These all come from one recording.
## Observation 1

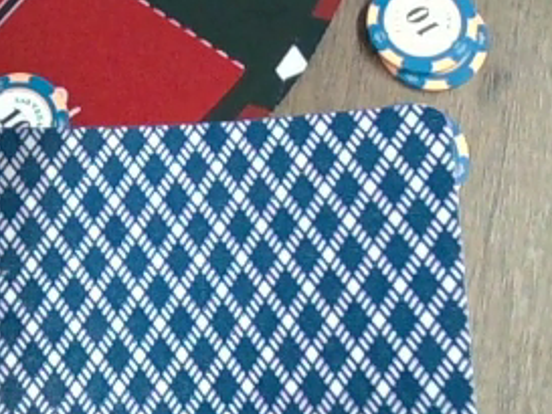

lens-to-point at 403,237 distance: 7.7cm
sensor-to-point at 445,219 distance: 7.7cm
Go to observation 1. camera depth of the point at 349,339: 7.5cm
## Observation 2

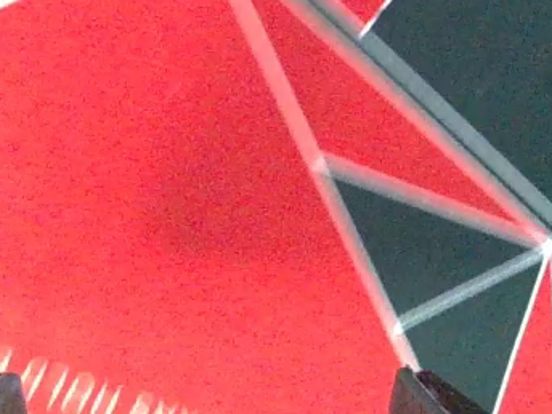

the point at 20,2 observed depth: 12.8cm
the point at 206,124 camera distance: 13.7cm
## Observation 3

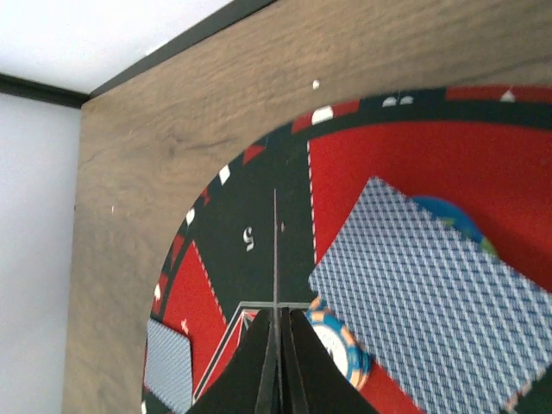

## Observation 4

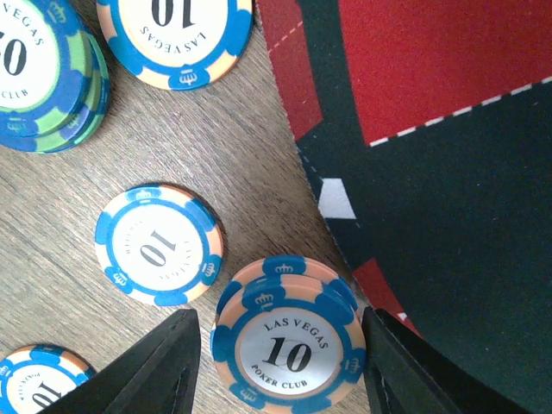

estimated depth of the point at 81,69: 8.0cm
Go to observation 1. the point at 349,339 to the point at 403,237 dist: 1.1cm
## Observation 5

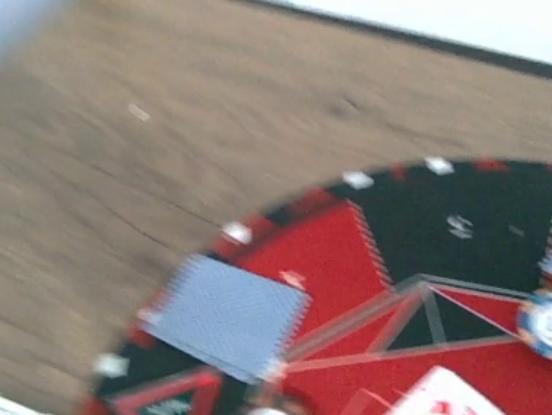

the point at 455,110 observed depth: 44.2cm
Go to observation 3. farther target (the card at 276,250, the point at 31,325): the point at 31,325
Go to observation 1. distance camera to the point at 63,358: 7.3cm
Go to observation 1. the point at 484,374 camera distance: 29.1cm
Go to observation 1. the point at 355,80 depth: 30.7cm
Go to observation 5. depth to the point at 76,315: 39.1cm
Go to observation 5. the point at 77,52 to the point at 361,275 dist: 38.7cm
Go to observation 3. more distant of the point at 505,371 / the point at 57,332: the point at 57,332
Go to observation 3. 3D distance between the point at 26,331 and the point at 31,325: 1.2cm
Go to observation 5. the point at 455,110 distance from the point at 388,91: 5.5cm
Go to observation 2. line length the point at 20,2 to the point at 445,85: 9.7cm
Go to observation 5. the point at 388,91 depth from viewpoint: 46.6cm
